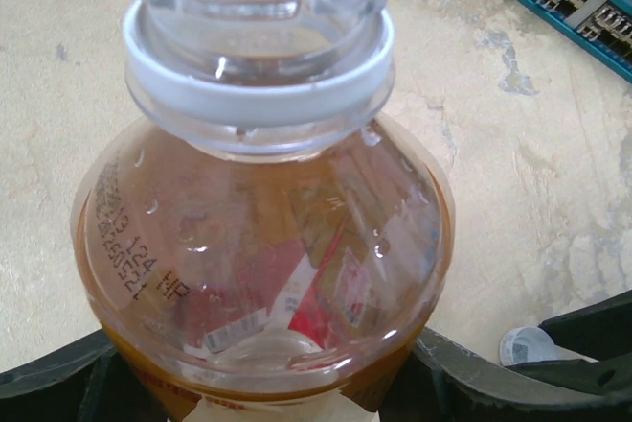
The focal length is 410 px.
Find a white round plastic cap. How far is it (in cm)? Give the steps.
Position in the image: (527, 344)
Edge pixels: (499, 348), (553, 341)
Size in the image = √((553 - 499)² + (348 - 341)²) = 54 px
True size ≈ 3.2 cm
Depth = focal length × true size / size in the image = 410 × 3.2 / 54 = 24.3 cm
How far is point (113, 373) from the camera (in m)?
0.088
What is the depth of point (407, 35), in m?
0.289
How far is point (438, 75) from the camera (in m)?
0.286
